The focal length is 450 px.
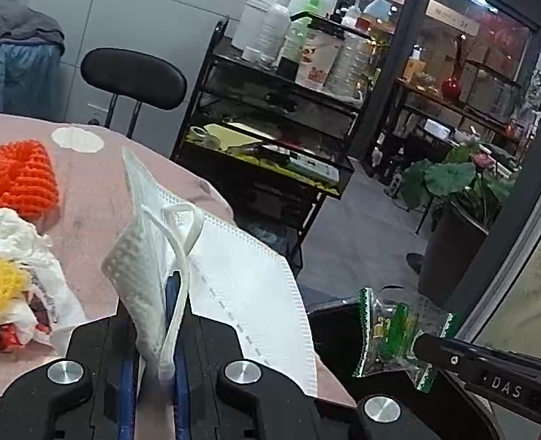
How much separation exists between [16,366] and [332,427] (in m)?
0.264

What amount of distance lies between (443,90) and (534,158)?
2976 millimetres

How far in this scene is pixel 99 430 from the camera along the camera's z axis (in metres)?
0.066

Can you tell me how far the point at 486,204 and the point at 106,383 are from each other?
239.3 cm

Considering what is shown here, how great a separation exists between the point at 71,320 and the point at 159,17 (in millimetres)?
1181

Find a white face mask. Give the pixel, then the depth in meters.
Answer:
(213,288), 0.126 meters

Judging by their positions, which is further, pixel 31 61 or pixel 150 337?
pixel 31 61

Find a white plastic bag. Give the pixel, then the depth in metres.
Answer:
[15,246], 0.304 metres

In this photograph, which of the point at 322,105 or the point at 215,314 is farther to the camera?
the point at 322,105

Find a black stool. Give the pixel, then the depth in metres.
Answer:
[131,80], 1.138 metres

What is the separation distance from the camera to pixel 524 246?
5.123 ft

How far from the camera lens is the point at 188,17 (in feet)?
4.129

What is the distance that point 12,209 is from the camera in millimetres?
338

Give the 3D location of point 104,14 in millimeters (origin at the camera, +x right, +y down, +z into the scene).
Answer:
(-501, -650, 1241)

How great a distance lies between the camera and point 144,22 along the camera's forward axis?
49.56 inches

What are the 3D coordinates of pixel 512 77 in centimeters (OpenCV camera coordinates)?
(281.6, -144.6, 434.7)

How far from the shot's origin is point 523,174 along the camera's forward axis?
1596 mm

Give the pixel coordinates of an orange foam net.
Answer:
[12,176]

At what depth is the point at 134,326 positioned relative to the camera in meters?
0.094

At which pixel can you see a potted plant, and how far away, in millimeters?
[457, 186], 2046 millimeters

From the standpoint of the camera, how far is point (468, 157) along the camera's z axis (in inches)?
93.46
